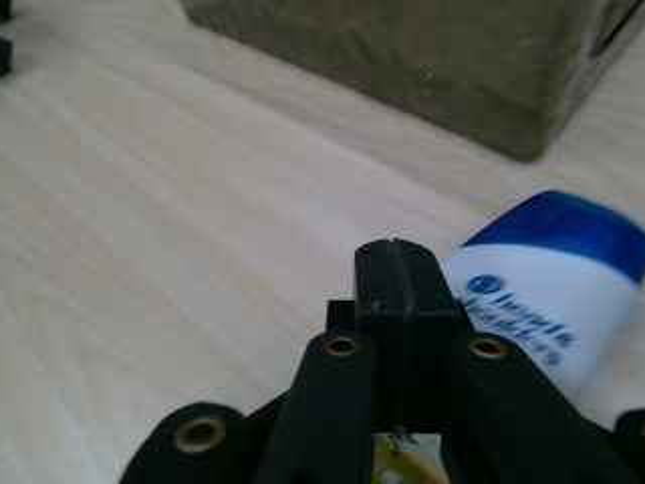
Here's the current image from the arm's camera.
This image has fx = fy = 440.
3D distance between pixel [81, 382] and pixel [206, 309]	5.4 centimeters
the brown bin at [444, 51] distance from lens	17.2 centimeters
less depth (pixel [490, 329] vs pixel [150, 218])	Pixel [490, 329]
pixel [591, 43] camera distance	15.5 centimeters
nearer the camera, pixel [206, 309] or pixel [504, 303]	Pixel [504, 303]
pixel [81, 382] camera depth	17.4 centimeters
